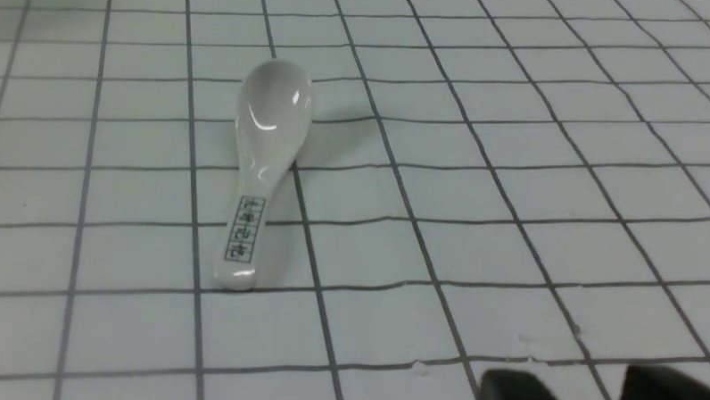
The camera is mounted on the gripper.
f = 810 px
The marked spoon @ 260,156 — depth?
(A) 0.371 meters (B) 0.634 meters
A
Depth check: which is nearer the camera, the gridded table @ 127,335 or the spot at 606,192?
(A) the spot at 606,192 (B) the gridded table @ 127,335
B
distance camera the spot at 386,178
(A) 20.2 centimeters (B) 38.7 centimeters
B
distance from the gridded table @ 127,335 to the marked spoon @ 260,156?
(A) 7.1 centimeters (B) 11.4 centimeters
B
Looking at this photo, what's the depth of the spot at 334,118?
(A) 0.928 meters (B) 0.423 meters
B
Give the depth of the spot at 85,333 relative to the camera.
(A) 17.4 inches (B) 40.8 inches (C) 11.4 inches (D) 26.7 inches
C
